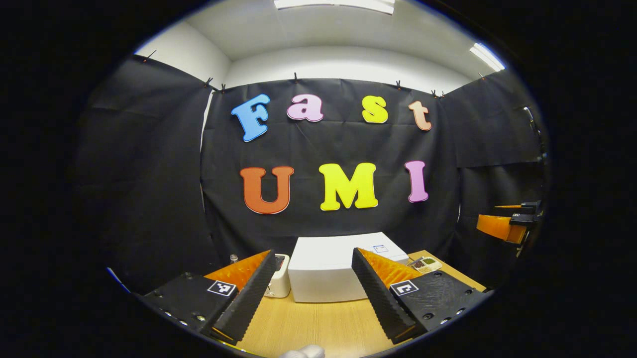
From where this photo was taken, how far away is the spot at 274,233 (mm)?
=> Roughly 816 mm from the viewpoint.
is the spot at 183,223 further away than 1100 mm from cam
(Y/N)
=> N
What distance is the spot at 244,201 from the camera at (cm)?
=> Roughly 80.9 cm.
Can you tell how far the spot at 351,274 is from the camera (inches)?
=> Around 15.6 in.
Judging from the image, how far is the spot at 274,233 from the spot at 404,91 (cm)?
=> About 143.6 cm, straight-line.
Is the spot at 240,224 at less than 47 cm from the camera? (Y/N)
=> N
